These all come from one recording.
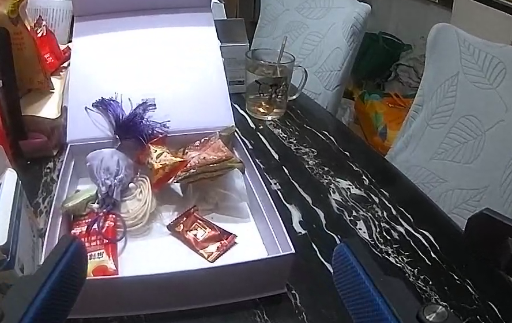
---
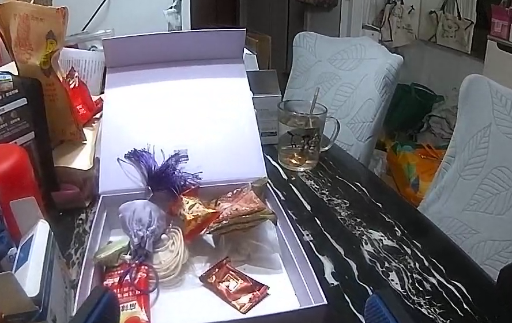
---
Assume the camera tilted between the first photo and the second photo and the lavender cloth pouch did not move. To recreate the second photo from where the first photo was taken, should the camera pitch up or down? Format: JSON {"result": "up"}
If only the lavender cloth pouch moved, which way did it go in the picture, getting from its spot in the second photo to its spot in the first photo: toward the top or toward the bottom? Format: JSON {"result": "toward the top"}
